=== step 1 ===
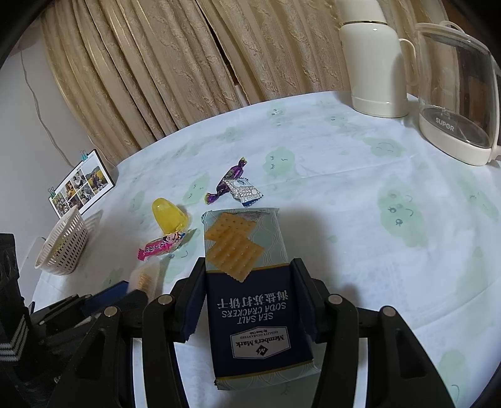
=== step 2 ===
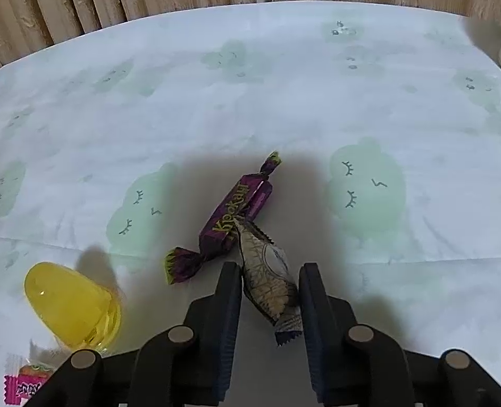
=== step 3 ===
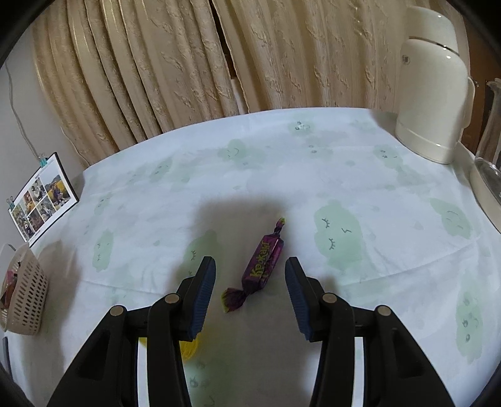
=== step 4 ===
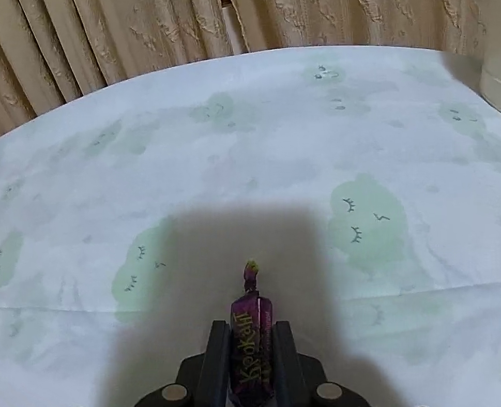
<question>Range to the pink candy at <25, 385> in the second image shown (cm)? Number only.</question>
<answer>10.2</answer>
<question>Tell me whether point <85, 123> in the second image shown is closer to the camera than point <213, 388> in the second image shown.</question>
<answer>No</answer>
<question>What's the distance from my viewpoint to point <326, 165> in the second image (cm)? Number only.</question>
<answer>17.6</answer>
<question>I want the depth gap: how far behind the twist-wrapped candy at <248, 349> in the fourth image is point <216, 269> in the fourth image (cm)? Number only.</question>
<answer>5.1</answer>
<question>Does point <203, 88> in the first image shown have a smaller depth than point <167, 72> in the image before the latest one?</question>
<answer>No</answer>
